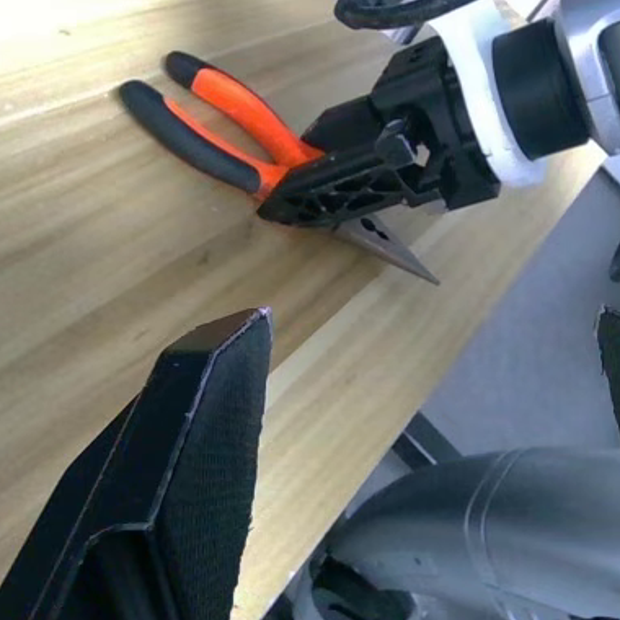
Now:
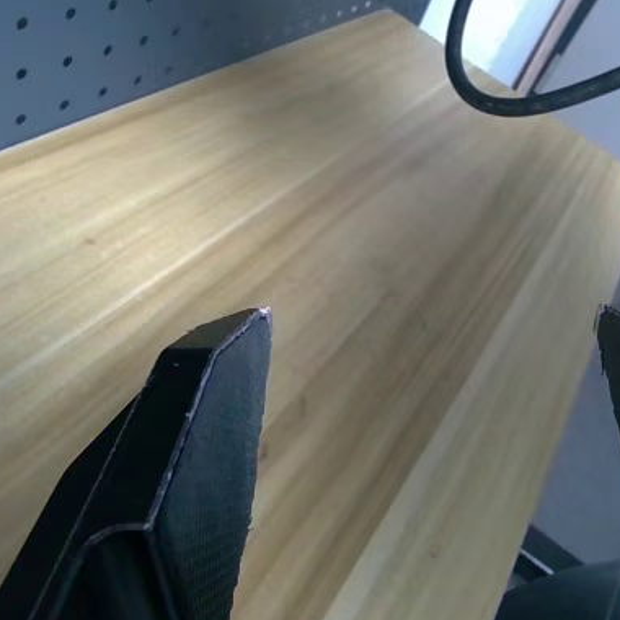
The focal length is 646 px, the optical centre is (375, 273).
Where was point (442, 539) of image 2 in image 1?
[359, 369]
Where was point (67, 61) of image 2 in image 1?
out of view
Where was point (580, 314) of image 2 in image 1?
[530, 217]
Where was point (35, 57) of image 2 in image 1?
out of view
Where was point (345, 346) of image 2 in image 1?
hidden
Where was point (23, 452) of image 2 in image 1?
out of view
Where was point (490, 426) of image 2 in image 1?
[424, 288]
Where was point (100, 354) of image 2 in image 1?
[59, 135]
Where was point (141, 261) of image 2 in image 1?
[114, 63]
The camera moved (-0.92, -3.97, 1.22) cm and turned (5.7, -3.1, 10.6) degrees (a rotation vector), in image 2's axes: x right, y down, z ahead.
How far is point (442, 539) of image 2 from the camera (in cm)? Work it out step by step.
Match in image 1: (359, 369)
Lens distortion: small
Without the rotation = (359, 369) rotated by (-5.7, 3.1, -10.6) degrees = (418, 434)
Shift in y = 434 − 539 = -105 px
Pixels from centre = 434 − 273 = 161 px
Depth = (focal length × move down − pixels from centre × move ahead) / shift = (646 × (-3.97) − 161 × 1.22) / (-105) = (-2564.62 − 196.42) / (-105) = -2761.04 / (-105) = 26.3 cm
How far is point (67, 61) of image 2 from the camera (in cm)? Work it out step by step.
Match in image 1: out of view, so can't triangulate
Depth ≈ 30.7 cm
